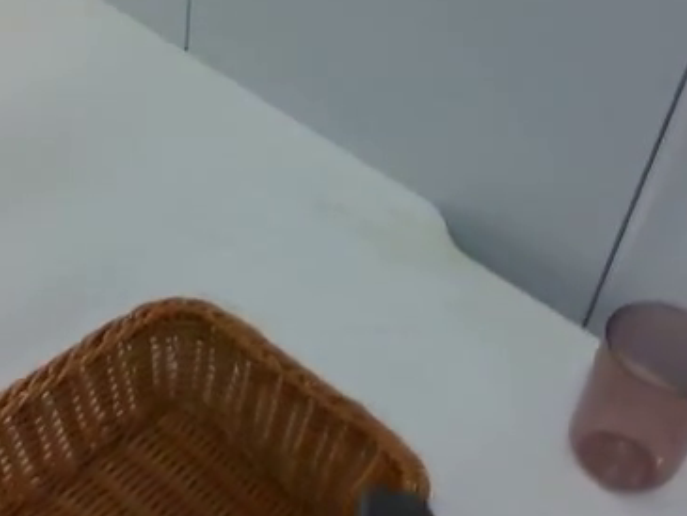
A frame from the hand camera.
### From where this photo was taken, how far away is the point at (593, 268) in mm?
The camera is 805 mm from the point at (593, 268).

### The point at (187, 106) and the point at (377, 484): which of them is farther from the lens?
The point at (187, 106) is the more distant one.

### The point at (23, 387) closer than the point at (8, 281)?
yes

